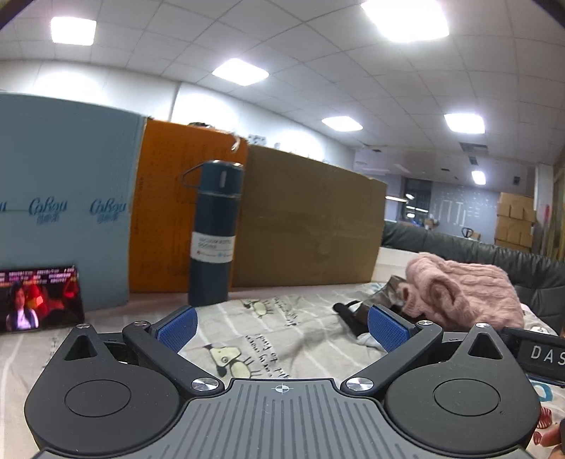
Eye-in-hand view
the brown cardboard box near column 311, row 226 depth - 55.6 cm.
sensor-to-blue-grey box near column 63, row 197 distance - 22.9 cm.
camera range to the dark blue vacuum bottle near column 213, row 232 - 35.8 cm.
real distance pixel column 197, row 299 to the brown cardboard box near column 311, row 226 - 28.8 cm.
the orange board near column 159, row 219 range from camera - 38.2 cm.
